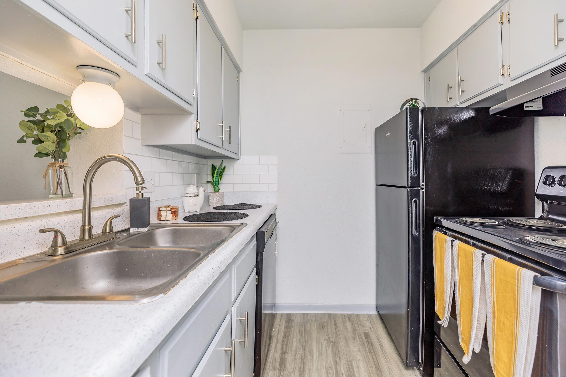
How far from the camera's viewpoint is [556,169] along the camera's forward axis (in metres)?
1.43

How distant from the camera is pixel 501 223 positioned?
1.29 meters

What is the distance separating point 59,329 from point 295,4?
95.2 inches

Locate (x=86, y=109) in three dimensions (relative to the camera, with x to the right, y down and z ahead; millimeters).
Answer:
(-680, -274, 933)

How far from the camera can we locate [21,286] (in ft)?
2.14

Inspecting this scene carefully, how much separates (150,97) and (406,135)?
1.41m

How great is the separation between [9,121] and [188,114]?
699 millimetres

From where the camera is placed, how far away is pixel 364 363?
1.75 metres

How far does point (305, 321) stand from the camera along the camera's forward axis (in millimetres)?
2314

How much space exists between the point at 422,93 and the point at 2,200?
2.82 m

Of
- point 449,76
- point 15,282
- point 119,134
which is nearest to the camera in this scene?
point 15,282

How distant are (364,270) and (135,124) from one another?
2.13 m

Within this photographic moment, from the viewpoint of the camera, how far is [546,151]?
5.00 feet

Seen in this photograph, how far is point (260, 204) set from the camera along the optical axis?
2.34m

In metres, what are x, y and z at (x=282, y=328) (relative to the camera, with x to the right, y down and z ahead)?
(-0.01, 1.14, 2.20)

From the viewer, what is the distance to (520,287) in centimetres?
86

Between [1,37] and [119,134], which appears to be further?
[119,134]

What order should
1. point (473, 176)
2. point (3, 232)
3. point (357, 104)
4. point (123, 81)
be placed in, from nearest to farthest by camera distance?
point (3, 232), point (123, 81), point (473, 176), point (357, 104)

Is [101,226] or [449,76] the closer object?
[101,226]

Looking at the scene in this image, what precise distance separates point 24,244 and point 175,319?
67 cm

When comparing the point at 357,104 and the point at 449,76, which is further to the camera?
the point at 357,104

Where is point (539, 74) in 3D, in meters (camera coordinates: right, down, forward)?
(1.21, -0.54, 1.28)

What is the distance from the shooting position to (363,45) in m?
2.46
